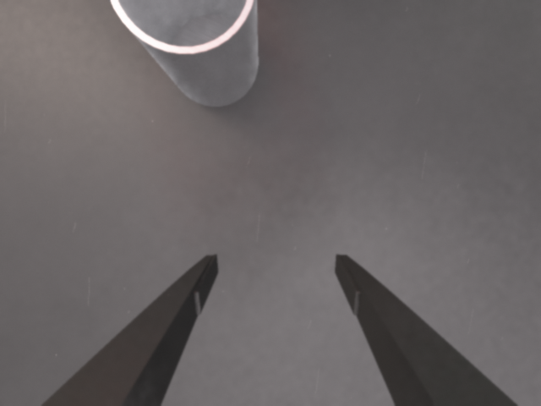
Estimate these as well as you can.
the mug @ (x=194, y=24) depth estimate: 7 in
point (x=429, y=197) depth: 8 in
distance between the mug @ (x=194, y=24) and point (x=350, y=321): 11 in
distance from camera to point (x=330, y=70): 7 in
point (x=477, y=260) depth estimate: 8 in
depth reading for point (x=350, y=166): 8 in
